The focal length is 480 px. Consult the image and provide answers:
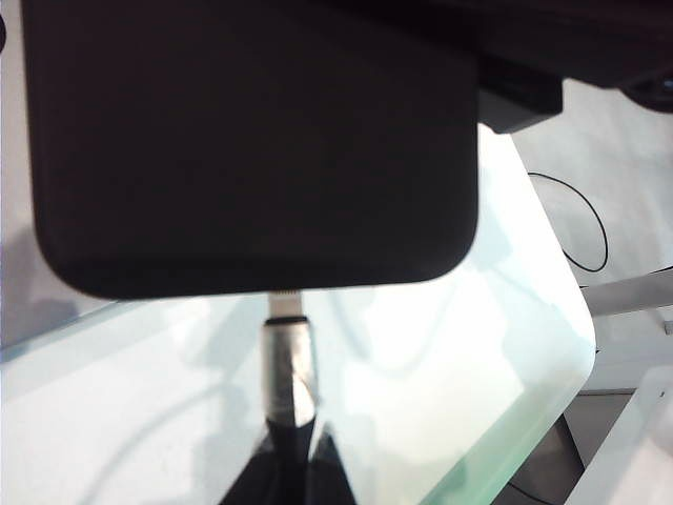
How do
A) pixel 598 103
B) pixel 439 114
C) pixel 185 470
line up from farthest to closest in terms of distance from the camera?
pixel 598 103 > pixel 185 470 > pixel 439 114

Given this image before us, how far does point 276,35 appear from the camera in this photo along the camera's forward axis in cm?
7.5

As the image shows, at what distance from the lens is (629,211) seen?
2.040 m

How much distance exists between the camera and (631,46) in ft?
0.259

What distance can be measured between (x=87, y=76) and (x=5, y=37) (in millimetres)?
153

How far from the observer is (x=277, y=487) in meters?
0.079

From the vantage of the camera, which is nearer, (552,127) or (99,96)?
(99,96)

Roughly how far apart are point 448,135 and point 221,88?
41mm

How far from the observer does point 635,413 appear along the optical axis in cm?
31.8

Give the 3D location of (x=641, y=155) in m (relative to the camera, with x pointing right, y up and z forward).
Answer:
(1.426, 0.474, 2.309)

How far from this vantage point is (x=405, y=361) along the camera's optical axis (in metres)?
0.279

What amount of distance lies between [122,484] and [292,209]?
0.158 m

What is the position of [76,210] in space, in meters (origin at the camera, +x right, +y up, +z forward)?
(-0.037, 0.006, 0.066)

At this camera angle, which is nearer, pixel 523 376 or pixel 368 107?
pixel 368 107

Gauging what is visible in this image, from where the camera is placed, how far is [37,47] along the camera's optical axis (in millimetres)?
63

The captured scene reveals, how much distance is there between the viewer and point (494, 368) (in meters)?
0.326

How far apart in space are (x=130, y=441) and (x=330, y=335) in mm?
104
